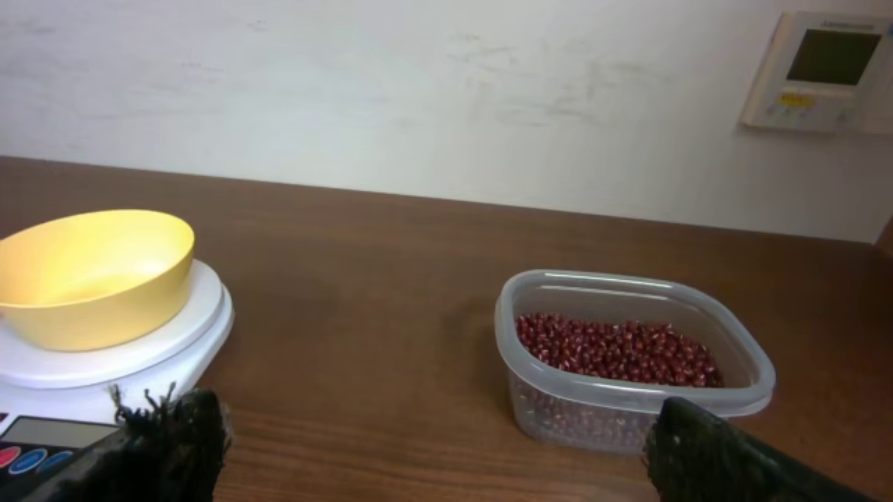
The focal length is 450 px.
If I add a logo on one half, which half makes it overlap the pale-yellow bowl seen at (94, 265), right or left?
left

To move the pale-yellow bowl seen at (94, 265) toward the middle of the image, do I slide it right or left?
right

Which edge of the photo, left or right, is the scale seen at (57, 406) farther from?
right

